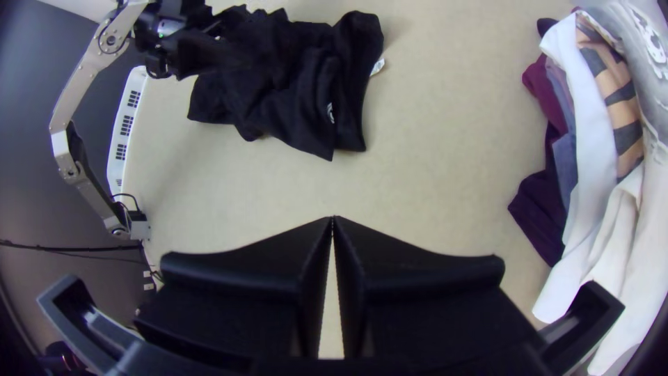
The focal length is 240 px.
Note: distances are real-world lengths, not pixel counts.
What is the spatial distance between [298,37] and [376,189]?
0.211 meters

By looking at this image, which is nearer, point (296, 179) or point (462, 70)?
point (462, 70)

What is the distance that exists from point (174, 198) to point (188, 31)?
373mm

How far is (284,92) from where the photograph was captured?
0.263 metres

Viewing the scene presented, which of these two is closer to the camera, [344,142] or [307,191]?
[344,142]

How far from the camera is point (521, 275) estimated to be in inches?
6.74

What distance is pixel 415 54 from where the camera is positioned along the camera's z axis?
9.84 inches

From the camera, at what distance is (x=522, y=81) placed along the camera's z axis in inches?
7.58

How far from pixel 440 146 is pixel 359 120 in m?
0.094

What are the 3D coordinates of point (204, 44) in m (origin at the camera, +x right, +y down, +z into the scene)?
(-0.133, -0.118, 0.197)

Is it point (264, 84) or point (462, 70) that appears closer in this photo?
point (462, 70)

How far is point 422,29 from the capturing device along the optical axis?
0.814 feet

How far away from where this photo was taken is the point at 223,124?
37.0 cm

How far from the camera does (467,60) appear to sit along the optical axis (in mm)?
223

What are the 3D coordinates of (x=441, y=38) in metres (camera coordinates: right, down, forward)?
(0.127, -0.143, 0.237)

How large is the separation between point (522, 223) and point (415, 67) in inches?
8.13

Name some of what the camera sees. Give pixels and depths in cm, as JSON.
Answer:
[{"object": "small white tag", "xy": [378, 67], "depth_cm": 26.6}, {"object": "shirt", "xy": [292, 91], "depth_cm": 25.9}]

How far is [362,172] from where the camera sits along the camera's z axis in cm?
26.1
